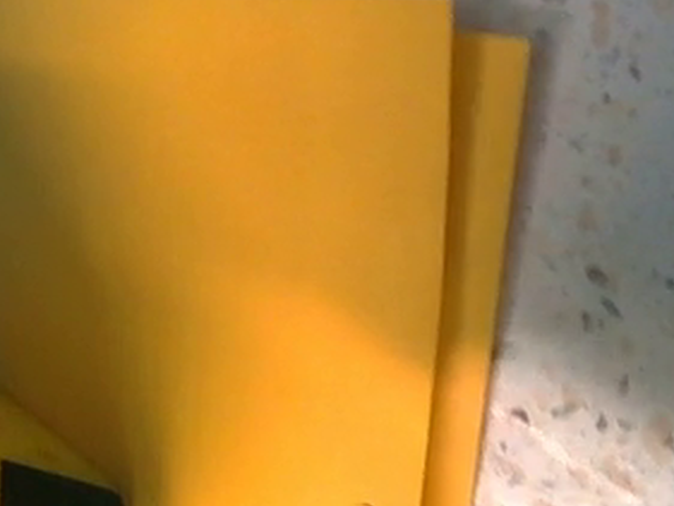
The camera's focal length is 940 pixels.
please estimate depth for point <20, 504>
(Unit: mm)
about 150 mm
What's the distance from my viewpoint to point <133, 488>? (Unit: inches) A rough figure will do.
about 6 in
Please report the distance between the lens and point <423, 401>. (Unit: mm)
about 121 mm
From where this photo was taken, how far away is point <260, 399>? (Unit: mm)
about 134 mm
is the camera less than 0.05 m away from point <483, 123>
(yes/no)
no
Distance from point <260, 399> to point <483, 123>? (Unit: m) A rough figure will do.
about 0.05 m
